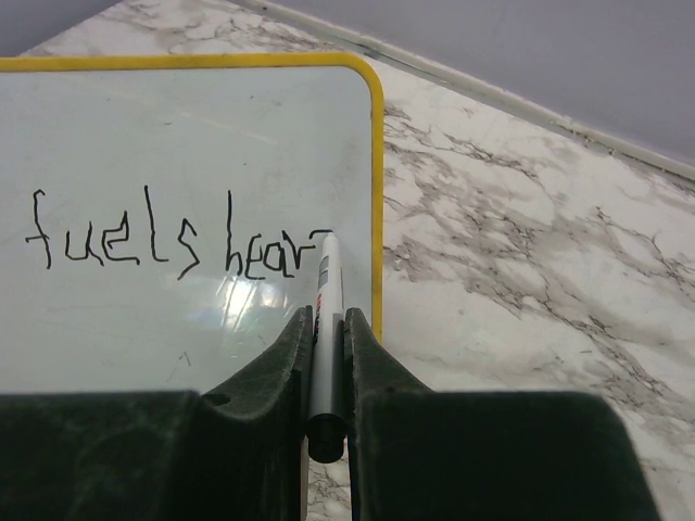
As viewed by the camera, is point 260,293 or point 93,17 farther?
point 93,17

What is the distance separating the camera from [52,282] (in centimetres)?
21.9

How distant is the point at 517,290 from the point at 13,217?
0.333 meters

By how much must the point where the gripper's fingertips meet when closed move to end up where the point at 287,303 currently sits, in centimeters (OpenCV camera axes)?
(-2.9, 0.2, 8.2)

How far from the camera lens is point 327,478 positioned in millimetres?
267

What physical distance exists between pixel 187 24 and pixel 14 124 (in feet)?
1.391

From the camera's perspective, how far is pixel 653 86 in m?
0.410

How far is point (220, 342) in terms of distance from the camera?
237 mm

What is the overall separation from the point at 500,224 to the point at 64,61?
1.078 feet

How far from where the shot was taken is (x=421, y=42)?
51.1 cm

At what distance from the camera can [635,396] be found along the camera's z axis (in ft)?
0.984

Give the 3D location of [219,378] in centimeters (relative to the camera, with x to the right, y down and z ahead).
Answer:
(-7.5, 6.6, 24.4)

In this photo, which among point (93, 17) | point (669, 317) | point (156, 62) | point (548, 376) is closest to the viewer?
point (156, 62)

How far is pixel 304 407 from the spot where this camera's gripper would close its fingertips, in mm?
53

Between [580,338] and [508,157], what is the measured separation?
0.193 m

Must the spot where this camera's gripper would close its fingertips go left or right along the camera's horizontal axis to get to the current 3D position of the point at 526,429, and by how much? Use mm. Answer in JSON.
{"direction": "right", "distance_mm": 19}

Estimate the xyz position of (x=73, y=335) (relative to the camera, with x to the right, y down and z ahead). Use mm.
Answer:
(-151, 39, 229)

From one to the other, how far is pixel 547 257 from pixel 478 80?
0.822 ft

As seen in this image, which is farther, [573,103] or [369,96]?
[573,103]

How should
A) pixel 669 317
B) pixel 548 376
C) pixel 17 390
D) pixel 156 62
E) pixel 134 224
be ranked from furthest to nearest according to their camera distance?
pixel 669 317, pixel 548 376, pixel 17 390, pixel 134 224, pixel 156 62

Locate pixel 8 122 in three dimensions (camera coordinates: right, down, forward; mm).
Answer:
(-156, -64, 191)

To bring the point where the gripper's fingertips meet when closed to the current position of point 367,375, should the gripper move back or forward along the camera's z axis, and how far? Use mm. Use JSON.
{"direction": "back", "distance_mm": 61}

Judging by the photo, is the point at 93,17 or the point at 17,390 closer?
the point at 17,390

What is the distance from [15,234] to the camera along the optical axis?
20.9cm

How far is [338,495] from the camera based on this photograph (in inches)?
10.33

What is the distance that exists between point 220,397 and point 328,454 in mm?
34

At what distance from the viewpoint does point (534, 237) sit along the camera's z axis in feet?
1.223
